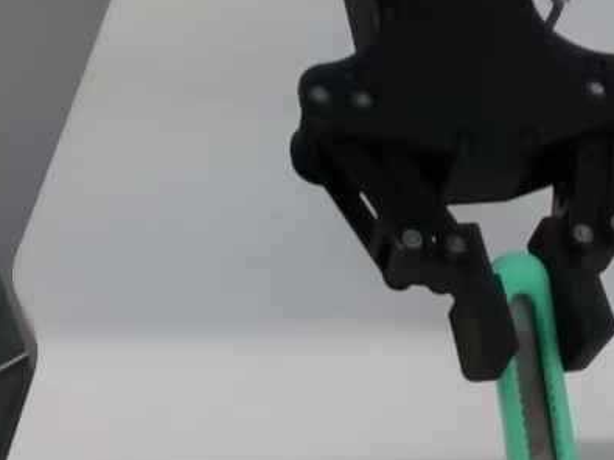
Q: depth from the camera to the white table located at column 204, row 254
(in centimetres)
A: 44 centimetres
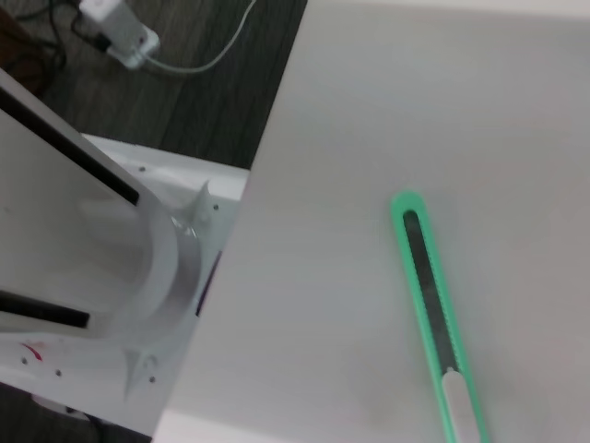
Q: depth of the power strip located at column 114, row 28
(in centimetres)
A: 110 centimetres
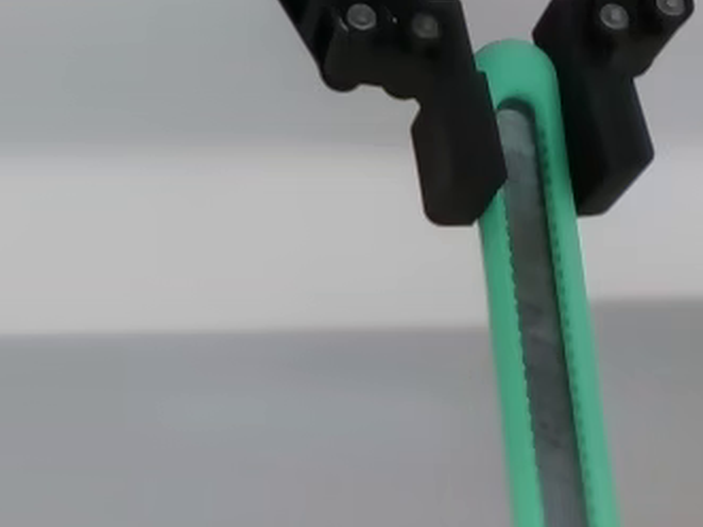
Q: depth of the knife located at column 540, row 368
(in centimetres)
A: 20 centimetres
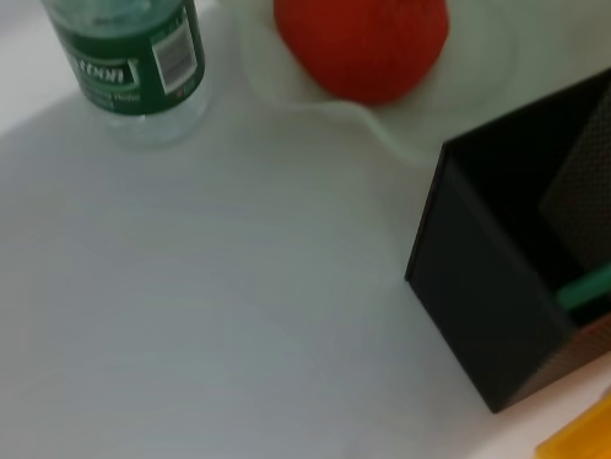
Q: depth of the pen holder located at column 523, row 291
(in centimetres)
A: 23 centimetres
